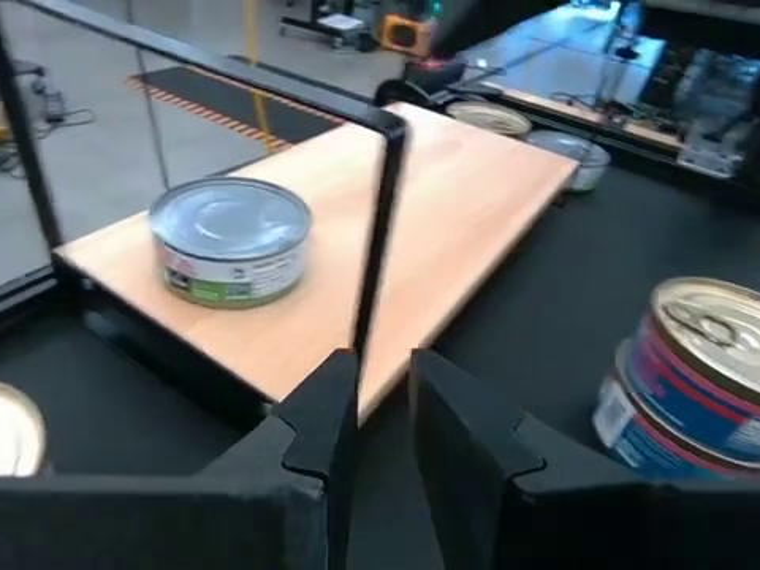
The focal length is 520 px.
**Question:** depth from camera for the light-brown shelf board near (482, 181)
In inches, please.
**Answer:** 16.8 inches

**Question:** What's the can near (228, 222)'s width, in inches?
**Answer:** 3.0 inches

